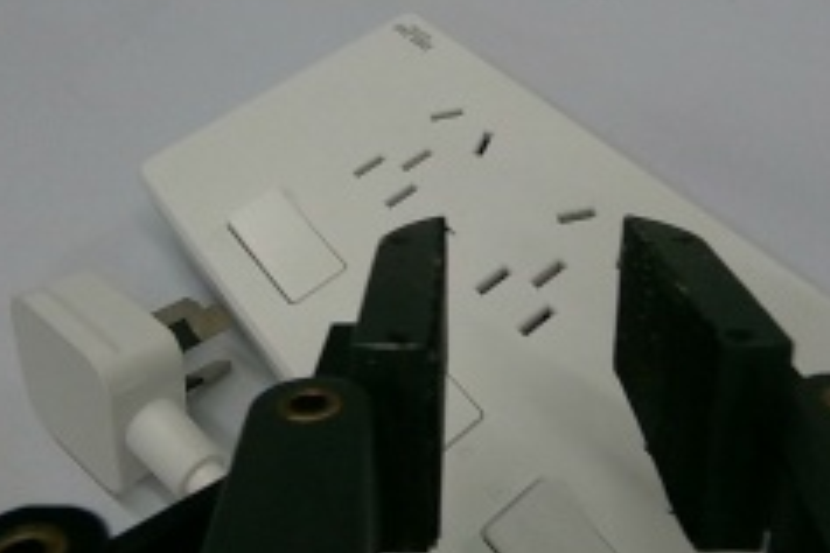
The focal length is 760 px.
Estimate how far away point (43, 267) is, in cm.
20.0
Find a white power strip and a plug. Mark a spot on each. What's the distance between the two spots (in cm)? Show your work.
White power strip: at (400, 134), depth ≈ 18.0 cm
Plug: at (99, 348), depth ≈ 13.7 cm
Offset across the image ≈ 6.7 cm
Depth offset = 18.0 − 13.7 = 4.3 cm
Total distance = √(offset across the image² + depth offset²) = √(6.7² + 4.3²) = 8.0 cm
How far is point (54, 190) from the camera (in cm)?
21.8
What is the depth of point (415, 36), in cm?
20.3
